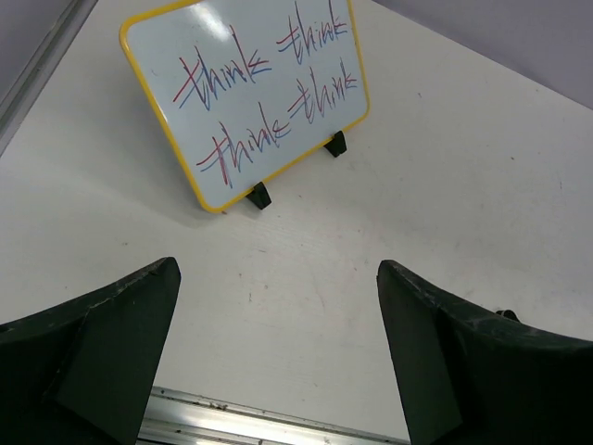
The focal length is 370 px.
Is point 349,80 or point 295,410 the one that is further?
point 349,80

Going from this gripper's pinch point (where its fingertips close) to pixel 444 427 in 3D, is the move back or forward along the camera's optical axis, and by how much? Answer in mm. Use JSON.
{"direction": "back", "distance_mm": 64}

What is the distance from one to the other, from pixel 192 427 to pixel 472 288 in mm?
420

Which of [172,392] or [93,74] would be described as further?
[93,74]

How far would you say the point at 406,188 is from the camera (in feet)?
1.817

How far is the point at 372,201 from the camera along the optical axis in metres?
0.529

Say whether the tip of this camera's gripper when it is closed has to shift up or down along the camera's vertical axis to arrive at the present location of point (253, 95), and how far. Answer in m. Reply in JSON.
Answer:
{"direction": "up", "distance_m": 0.167}

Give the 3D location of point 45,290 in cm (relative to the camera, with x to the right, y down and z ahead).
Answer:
(-25.4, 6.7, 37.5)

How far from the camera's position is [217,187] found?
16.58 inches

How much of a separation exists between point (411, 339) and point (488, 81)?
0.749m

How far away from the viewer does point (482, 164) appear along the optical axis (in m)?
0.619

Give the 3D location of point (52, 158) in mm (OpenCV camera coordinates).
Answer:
(-274, -78, 415)

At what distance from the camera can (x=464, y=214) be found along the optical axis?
57.3 cm

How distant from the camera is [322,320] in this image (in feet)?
1.484

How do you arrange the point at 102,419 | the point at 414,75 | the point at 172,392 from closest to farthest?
the point at 102,419 < the point at 172,392 < the point at 414,75

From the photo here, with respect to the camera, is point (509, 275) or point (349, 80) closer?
point (349, 80)

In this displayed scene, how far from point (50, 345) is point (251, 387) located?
0.368 metres

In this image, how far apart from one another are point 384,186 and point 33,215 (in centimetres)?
44.8

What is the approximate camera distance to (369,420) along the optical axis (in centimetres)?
43.2

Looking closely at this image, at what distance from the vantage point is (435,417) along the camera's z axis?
0.293 ft

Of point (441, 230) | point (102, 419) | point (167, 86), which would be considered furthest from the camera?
point (441, 230)

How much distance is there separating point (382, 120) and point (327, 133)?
0.130 m

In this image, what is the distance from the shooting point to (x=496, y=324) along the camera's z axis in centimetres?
8.0

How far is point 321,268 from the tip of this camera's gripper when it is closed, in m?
0.329

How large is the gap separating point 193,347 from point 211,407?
6.7 centimetres

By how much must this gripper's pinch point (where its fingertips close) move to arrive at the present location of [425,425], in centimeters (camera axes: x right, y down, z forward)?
(4.2, 3.7, -5.3)

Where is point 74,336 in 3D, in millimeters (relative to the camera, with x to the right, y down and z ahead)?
(-48, 25, 80)
